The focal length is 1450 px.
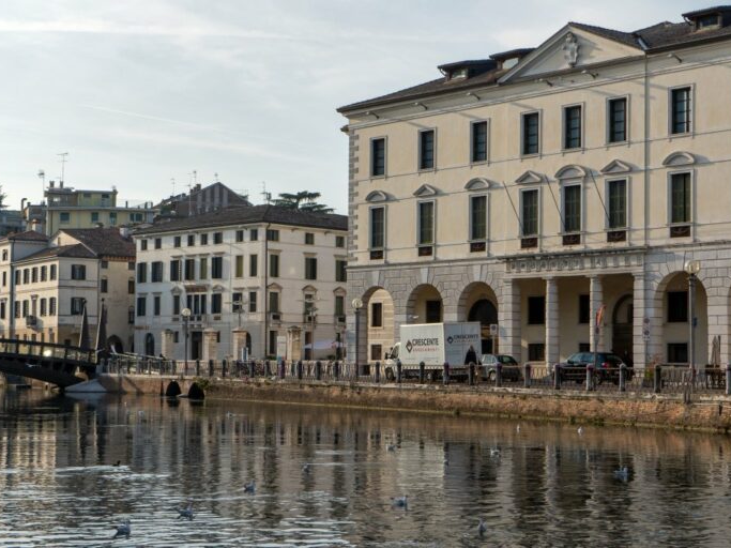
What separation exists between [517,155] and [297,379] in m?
13.9

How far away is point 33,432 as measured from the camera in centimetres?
4751

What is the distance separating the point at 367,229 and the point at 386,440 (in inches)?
1062

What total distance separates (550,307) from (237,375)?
58.5 feet

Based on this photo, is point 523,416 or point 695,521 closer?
point 695,521

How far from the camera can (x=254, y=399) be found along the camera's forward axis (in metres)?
67.3

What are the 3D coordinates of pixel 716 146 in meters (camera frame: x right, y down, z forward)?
(13.21, -4.81, 54.71)

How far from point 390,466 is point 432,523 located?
32.3 feet

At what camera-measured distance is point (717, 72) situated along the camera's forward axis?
5468cm

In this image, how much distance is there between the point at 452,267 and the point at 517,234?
3.98m

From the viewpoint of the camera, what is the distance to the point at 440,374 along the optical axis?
58.3 meters

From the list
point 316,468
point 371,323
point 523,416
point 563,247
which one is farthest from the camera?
point 371,323

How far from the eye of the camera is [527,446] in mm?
39800

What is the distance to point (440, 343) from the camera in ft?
195

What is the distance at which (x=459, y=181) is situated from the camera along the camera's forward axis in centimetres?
6436

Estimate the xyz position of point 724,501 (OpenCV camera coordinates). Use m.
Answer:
(6.89, 4.37, 27.95)

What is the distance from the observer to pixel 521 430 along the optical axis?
4568cm

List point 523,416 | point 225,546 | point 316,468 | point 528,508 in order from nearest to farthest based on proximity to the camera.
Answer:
1. point 225,546
2. point 528,508
3. point 316,468
4. point 523,416

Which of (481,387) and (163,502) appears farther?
(481,387)

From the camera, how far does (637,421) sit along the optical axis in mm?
46377

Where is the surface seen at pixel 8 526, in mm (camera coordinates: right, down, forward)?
(-6026, 4249, 24374)

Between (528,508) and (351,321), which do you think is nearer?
(528,508)

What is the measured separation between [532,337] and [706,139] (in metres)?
12.9
